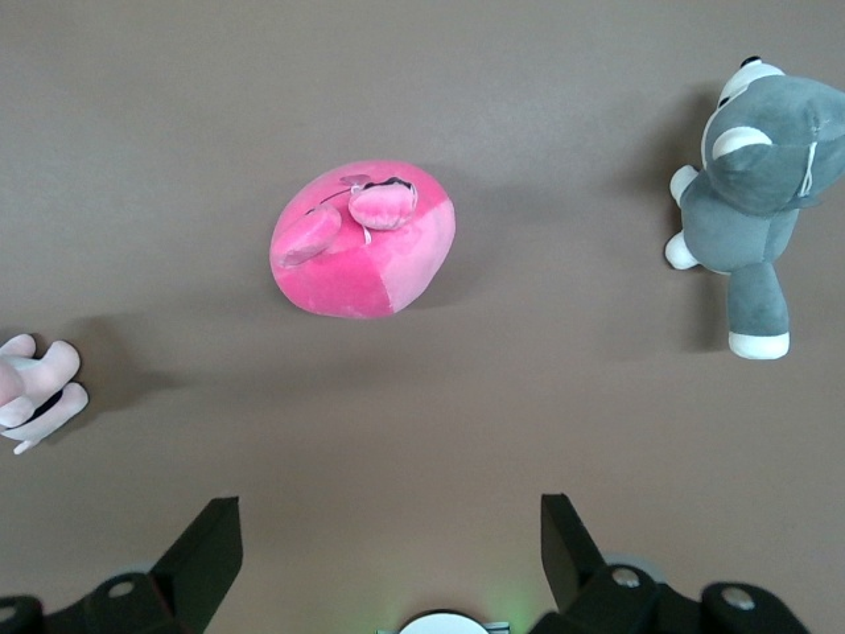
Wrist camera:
Prompt: In this image, how far are the gripper's fingertips from the small plush at [773, 144]?
Response: 41.8 cm.

Prompt: Is the ear at [309, 237] found on the right side of the jaws from the camera's view? Write 1 for yes and 0 for no.
Response: 0

Prompt: Give the along-axis distance from the fingertip plane to the ear at [309, 237].
Response: 23.5 cm.

